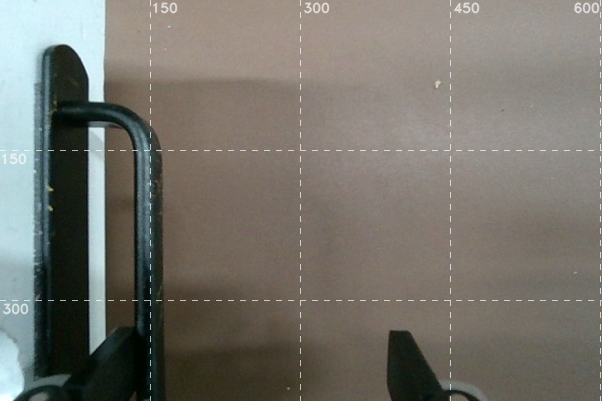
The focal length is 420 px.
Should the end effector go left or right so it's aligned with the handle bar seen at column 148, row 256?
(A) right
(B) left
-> B
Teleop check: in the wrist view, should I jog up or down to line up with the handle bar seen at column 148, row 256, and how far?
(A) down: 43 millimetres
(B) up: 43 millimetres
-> B
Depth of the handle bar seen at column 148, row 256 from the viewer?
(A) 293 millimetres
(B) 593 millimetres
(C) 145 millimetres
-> C
